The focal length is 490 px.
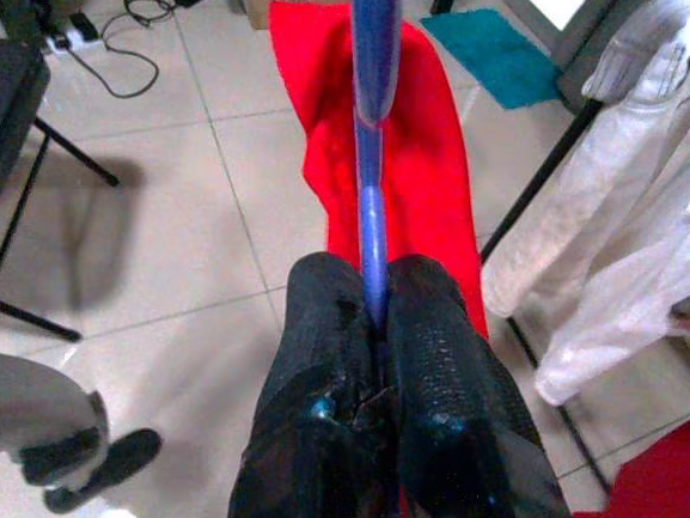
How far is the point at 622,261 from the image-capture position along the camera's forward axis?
26.04 inches

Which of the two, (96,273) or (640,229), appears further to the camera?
(96,273)

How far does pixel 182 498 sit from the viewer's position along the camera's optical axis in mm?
811

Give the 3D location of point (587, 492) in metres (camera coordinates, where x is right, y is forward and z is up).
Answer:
(0.454, 0.918, -0.435)

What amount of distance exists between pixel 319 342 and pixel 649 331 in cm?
59.7

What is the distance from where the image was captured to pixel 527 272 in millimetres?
632

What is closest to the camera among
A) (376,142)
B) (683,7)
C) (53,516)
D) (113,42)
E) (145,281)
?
(376,142)

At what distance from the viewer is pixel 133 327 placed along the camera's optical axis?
96.7 centimetres

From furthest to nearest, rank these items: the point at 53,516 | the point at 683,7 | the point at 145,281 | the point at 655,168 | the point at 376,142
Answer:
1. the point at 145,281
2. the point at 53,516
3. the point at 655,168
4. the point at 683,7
5. the point at 376,142

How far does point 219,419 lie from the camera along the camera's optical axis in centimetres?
88.5

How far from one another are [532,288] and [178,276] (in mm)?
723

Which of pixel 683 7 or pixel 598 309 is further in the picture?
pixel 598 309

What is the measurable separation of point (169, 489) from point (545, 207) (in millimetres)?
736

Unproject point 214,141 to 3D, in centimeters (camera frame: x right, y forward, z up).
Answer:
(-34.7, 127.9, 31.3)

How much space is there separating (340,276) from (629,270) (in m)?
0.675

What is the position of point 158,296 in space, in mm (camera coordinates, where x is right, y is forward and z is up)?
(-389, 1011, -77)

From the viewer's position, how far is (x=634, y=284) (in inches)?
24.97

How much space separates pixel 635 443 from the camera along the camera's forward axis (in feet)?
3.231

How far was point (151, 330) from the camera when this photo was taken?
0.967 meters

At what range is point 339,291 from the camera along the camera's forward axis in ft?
0.275

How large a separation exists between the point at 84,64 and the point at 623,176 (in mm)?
1467

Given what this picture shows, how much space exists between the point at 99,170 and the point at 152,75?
0.417 meters

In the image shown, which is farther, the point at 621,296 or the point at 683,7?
the point at 621,296
